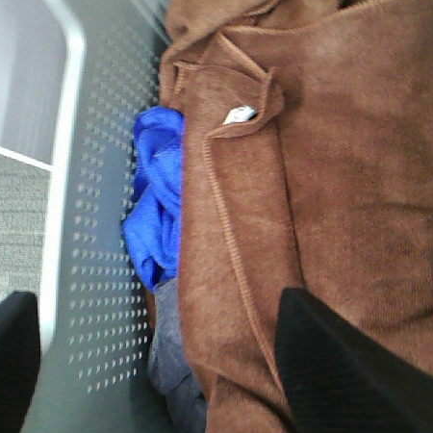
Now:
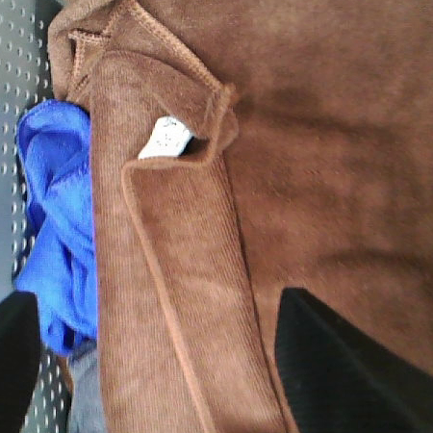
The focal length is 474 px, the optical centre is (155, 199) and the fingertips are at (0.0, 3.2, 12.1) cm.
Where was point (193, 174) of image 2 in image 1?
[254, 144]
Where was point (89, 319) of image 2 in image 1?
[173, 257]
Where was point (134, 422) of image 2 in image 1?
[199, 317]
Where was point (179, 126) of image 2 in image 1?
[245, 110]
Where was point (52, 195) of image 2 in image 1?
[154, 161]
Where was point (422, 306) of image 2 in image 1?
[425, 237]
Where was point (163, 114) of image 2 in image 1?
[234, 106]
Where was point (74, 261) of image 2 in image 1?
[165, 214]
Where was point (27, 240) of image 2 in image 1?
[132, 202]
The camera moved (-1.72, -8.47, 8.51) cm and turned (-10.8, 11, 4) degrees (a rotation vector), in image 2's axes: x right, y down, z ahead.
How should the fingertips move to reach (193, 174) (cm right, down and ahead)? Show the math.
In image 1: (254, 144)
Lens distortion: small
Without the rotation = (254, 144) rotated by (10.8, -11, -4) degrees = (156, 48)
Disparity in y = 48 - 174 = -126 px
Pixels from centre = 48 - 199 = -151 px
Depth = (focal length * move down - pixels from centre * move ahead) / disparity = (474 * (-8.47) - (-151) * 8.51) / (-126) = (-4014.78 - (-1285.01)) / (-126) = -2729.77 / (-126) = 21.7 cm
Right of the camera = (x - centre x) * depth / focal length = (193 - 155) * 21.7 / 474 = 1.7 cm
Down from the camera = (y - centre y) * depth / focal length = (174 - 199) * 21.7 / 474 = -1.1 cm
Offset = (right, down, depth) - fingertips = (1.7, -1.1, 21.7) - (0.0, 3.2, 12.1) = (1.7, -4.3, 9.6) cm
Between the fingers? no
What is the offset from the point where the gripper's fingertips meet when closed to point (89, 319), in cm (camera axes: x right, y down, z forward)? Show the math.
In image 1: (173, 257)
Lens distortion: small
Without the rotation = (173, 257) rotated by (10.8, -11, -4) degrees = (82, 169)
Disparity in y = 169 - 319 = -150 px
Pixels from centre = 169 - 199 = -30 px
Depth = (focal length * move down - pixels from centre * move ahead) / disparity = (474 * (-8.47) - (-30) * 8.51) / (-150) = (-4014.78 - (-255.3)) / (-150) = -3759.48 / (-150) = 25.1 cm
Right of the camera = (x - centre x) * depth / focal length = (89 - 155) * 25.1 / 474 = -3.5 cm
Down from the camera = (y - centre y) * depth / focal length = (319 - 199) * 25.1 / 474 = 6.4 cm
Offset = (right, down, depth) - fingertips = (-3.5, 6.4, 25.1) - (0.0, 3.2, 12.1) = (-3.5, 3.2, 13.0) cm
Between the fingers? no
